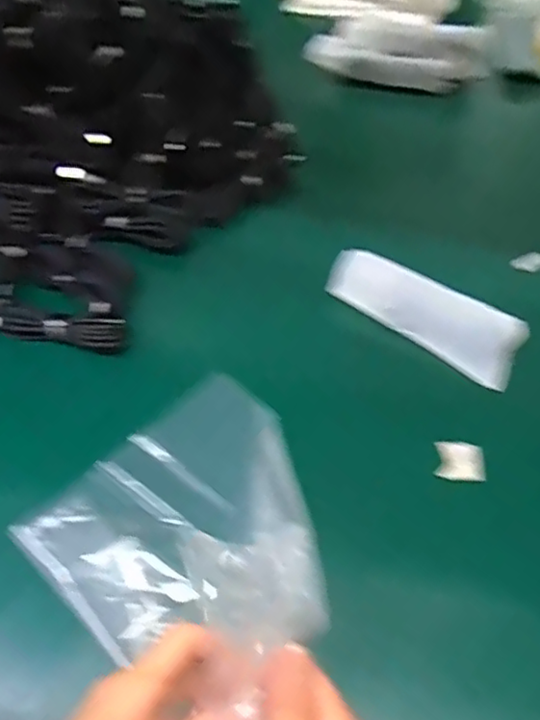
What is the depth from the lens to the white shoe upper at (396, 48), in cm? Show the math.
Edges: (304, 45), (489, 70)
Physical size across the view ≈ 20.7 cm
Size in the image = sqrt((489 - 304)^2 + (70 - 45)^2) = 187 px
Focal length ≈ 640 px
Depth = focal length * physical size / size in the image = 640 * 20.7 / 187 = 70.8 cm
